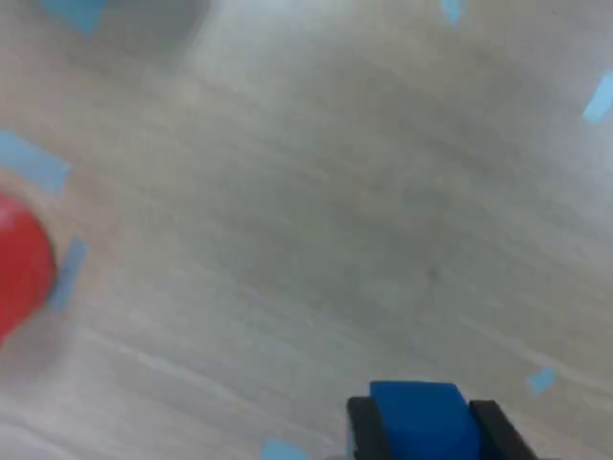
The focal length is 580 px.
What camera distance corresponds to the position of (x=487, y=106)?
0.979 feet

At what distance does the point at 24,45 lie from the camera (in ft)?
0.984

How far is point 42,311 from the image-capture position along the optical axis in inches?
13.27

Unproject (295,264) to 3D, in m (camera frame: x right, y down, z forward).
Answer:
(-0.006, 0.018, 0.324)

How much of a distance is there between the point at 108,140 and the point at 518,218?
0.221 m

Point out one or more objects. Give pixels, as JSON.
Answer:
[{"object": "blue cube", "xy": [420, 419]}]

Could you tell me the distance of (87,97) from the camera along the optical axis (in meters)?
0.305

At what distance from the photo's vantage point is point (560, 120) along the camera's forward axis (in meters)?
0.299

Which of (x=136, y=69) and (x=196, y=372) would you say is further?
(x=196, y=372)

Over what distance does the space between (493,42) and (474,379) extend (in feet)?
0.600

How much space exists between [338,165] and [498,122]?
8.4 cm

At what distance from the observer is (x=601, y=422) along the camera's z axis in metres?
0.340

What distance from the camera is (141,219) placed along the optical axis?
321mm

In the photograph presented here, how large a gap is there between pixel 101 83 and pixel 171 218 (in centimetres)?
7.7

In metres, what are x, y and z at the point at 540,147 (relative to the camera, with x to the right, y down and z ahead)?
(0.120, -0.043, 0.303)

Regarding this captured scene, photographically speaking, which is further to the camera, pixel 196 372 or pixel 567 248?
pixel 196 372

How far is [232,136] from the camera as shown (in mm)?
307

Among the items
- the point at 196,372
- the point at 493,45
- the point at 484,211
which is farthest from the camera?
the point at 196,372
